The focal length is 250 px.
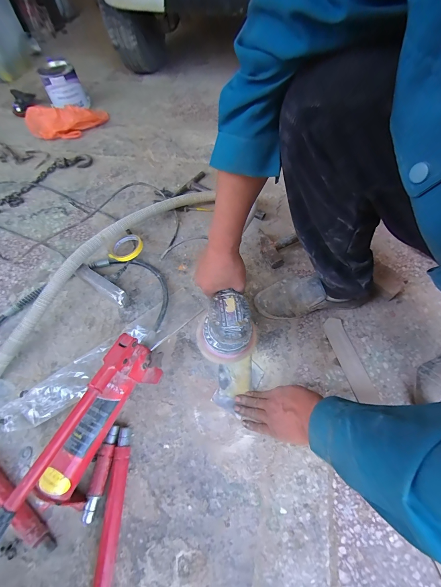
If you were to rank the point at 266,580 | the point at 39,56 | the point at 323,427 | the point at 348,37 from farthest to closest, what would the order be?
1. the point at 39,56
2. the point at 266,580
3. the point at 323,427
4. the point at 348,37

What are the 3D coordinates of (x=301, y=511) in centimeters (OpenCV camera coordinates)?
(14.8, 39.6, 45.5)

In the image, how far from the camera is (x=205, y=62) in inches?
52.32

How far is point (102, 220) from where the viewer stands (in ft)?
2.68

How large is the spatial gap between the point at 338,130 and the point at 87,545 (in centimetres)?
72.9

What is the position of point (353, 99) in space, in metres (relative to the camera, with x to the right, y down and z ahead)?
(0.129, -0.188, 0.242)

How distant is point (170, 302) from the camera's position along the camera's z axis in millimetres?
659

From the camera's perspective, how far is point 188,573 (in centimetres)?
41.9

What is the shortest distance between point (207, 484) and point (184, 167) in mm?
960

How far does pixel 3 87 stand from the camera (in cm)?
138.6

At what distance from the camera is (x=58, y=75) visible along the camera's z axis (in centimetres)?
109.8

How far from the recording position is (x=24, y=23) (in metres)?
1.66

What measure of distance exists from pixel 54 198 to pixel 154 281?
53.8 cm

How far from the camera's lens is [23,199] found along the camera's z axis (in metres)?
0.89

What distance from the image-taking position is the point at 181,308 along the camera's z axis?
65.2 centimetres

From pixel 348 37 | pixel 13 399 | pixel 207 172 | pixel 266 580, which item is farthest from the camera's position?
pixel 207 172

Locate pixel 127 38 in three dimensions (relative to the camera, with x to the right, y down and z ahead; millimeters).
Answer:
(-410, -1129, 1107)

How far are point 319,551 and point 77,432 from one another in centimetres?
46.8

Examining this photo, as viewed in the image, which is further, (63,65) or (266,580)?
(63,65)

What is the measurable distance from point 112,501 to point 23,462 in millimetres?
213

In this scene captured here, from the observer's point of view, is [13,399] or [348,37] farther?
[13,399]

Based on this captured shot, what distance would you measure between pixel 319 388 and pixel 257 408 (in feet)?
0.52

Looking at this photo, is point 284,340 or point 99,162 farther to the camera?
point 99,162
